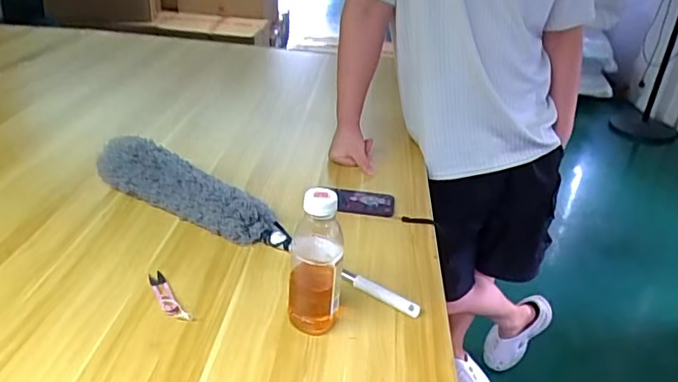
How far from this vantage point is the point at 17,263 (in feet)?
2.657

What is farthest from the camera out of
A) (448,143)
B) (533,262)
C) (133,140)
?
(533,262)

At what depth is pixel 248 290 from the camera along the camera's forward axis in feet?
2.723

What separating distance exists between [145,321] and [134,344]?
4.3 centimetres

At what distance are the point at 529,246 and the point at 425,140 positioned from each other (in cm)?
44.3

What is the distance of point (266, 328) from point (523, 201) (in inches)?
32.89

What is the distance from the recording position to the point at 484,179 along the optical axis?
1.274 m

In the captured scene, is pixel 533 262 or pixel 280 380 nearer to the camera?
pixel 280 380

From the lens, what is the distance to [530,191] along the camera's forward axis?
1327 millimetres

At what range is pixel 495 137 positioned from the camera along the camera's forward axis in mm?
1242

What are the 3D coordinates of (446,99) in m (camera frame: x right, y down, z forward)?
(0.226, -0.193, 1.156)

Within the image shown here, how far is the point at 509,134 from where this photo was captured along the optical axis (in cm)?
124.0

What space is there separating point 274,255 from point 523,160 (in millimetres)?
678

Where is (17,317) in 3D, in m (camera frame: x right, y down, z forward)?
(-0.426, 0.167, 0.724)

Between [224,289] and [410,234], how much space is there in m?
0.384

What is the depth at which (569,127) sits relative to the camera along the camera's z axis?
1267mm

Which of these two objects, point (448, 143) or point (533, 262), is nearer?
point (448, 143)

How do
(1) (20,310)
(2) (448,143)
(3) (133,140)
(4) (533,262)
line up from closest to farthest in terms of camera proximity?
(1) (20,310) < (3) (133,140) < (2) (448,143) < (4) (533,262)

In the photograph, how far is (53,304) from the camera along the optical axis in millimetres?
748

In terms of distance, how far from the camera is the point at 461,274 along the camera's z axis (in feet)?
4.498

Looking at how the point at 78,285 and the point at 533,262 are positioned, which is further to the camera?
the point at 533,262

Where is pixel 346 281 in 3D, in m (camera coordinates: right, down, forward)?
(0.011, 0.138, 0.830)

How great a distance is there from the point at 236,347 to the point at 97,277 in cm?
25.6
